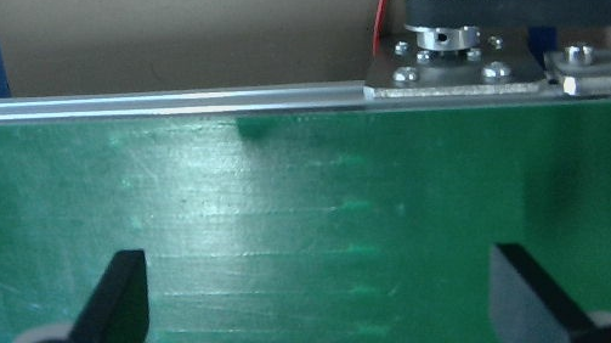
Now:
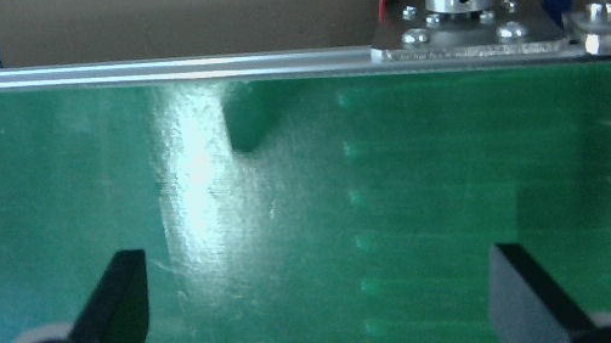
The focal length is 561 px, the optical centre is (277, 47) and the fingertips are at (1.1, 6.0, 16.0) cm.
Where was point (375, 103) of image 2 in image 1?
[367, 137]
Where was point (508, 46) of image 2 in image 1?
[492, 86]
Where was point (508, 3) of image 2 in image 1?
[495, 39]
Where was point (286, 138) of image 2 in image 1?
[280, 166]
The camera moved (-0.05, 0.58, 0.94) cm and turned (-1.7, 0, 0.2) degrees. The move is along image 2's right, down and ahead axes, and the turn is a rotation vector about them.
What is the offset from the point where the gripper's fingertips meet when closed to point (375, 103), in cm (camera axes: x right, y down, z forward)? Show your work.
Same point in image 1: (367, 137)
Lens distortion: small
Corrected for the turn = (367, 137) rotated by (1.7, 0, -0.2) degrees = (367, 120)
Shift in y = 120 - 103 = 17 px
Pixels from centre = 120 - 47 = 73 px
Depth = (focal length × move down - pixels from centre × move ahead) / shift = (561 × 0.58 - 73 × 0.94) / 17 = (325.38 - 68.62) / 17 = 256.76 / 17 = 15.1 cm
Right of the camera = (x - centre x) × depth / focal length = (375 - 277) × 15.1 / 561 = 2.6 cm
Down from the camera = (y - centre y) × depth / focal length = (103 - 47) × 15.1 / 561 = 1.5 cm
Offset = (right, down, depth) - fingertips = (2.6, 1.5, 15.1) - (1.1, 6.0, 16.0) = (1.5, -4.5, -0.9) cm
Between the fingers? no
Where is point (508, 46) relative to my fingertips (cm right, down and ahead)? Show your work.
Same point in image 1: (492, 86)
Lens distortion: small
Corrected for the turn = (492, 86) rotated by (1.7, 0, -0.2) degrees = (492, 69)
Shift in y = 69 - 46 = 23 px
Pixels from centre = 69 - 47 = 22 px
Depth = (focal length × move down - pixels from centre × move ahead) / shift = (561 × 0.58 - 22 × 0.94) / 23 = (325.38 - 20.68) / 23 = 304.7 / 23 = 13.2 cm
Right of the camera = (x - centre x) × depth / focal length = (508 - 277) × 13.2 / 561 = 5.4 cm
Down from the camera = (y - centre y) × depth / focal length = (46 - 47) × 13.2 / 561 = 0.0 cm
Offset = (right, down, depth) - fingertips = (5.4, 0.0, 13.2) - (1.1, 6.0, 16.0) = (4.3, -6.0, -2.8) cm
Between the fingers? no
